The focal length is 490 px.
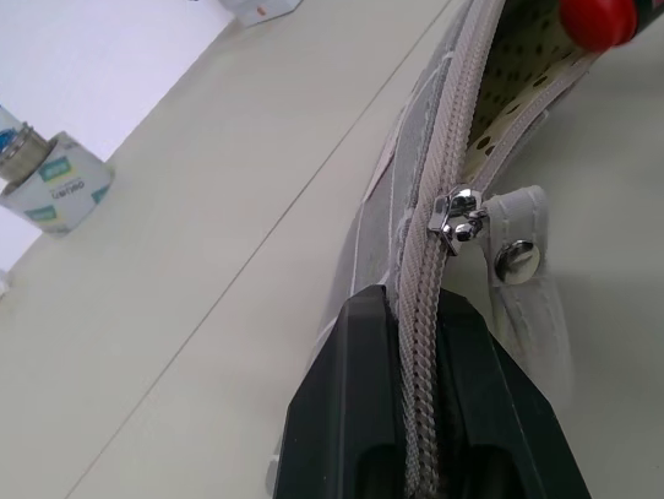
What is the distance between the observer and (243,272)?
0.264m

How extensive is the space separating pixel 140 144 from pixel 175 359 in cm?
36.5

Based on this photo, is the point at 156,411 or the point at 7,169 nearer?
the point at 156,411

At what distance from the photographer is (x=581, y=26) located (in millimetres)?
111

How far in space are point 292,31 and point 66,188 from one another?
267 mm

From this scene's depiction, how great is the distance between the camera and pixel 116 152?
582 millimetres

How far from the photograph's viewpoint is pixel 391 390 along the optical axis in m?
0.061

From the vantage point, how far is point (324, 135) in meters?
0.302

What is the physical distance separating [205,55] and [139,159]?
17.8cm

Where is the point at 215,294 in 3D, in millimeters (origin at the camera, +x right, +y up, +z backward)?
(-64, -25, -267)

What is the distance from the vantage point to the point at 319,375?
67 millimetres

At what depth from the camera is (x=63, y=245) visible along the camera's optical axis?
19.35 inches

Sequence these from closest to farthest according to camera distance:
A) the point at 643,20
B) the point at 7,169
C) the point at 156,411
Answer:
the point at 643,20, the point at 156,411, the point at 7,169

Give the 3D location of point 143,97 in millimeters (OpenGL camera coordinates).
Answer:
(-229, 185, -601)

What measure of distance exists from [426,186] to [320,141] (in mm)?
226

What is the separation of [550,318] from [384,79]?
0.766 ft

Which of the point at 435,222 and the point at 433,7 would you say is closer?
the point at 435,222

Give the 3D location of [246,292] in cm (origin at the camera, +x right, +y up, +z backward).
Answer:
(-4.3, -2.2, -25.0)

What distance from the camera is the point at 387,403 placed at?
0.059 meters

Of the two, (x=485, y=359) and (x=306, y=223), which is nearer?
(x=485, y=359)

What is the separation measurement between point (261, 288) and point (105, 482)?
0.373 ft

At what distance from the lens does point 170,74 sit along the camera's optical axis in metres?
0.611

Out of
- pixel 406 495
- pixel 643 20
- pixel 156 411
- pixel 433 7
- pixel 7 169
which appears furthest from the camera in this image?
pixel 7 169
